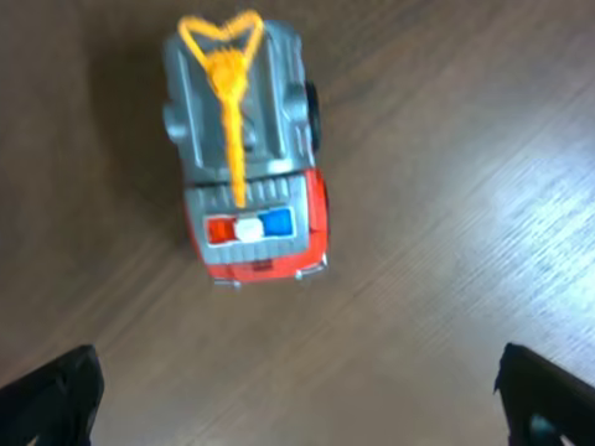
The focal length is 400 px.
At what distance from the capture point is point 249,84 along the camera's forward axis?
0.422ft

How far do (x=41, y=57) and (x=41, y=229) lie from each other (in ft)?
0.281

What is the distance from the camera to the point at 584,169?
20.8cm

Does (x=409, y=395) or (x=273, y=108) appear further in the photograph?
(x=409, y=395)

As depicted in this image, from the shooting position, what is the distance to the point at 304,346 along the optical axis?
220mm

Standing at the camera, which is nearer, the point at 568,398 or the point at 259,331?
the point at 568,398

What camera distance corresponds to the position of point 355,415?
228 mm

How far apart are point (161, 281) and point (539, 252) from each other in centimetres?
20.2

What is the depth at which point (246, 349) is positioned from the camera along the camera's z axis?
0.722 feet

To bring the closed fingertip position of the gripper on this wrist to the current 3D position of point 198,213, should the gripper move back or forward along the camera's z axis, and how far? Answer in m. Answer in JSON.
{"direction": "forward", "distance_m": 0.043}

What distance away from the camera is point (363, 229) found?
0.210 metres

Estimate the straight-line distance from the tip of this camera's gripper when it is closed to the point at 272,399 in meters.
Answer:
0.146

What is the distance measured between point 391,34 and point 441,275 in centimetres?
12.6

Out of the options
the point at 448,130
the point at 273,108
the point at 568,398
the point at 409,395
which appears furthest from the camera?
the point at 409,395

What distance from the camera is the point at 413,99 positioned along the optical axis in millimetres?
200

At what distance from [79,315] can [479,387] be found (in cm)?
22.5

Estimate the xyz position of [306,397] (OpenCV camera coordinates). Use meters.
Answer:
(0.005, 0.098, 0.226)

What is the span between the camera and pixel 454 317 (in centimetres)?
22.0

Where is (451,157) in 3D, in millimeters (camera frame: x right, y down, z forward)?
(78, -33, 205)

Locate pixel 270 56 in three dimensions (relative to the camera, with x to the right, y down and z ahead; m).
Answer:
(-0.009, -0.054, 0.129)

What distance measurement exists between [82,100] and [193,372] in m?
0.153

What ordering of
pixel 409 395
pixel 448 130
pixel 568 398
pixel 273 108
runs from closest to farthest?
pixel 568 398 < pixel 273 108 < pixel 448 130 < pixel 409 395

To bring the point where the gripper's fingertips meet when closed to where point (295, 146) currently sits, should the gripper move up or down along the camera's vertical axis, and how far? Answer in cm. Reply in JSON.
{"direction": "up", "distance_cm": 6.1}

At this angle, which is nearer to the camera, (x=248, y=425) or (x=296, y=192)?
(x=296, y=192)

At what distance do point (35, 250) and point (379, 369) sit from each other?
0.643 ft

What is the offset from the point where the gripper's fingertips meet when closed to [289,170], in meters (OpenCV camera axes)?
(-0.001, -0.053, 0.045)

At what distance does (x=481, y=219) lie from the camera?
21.1 cm
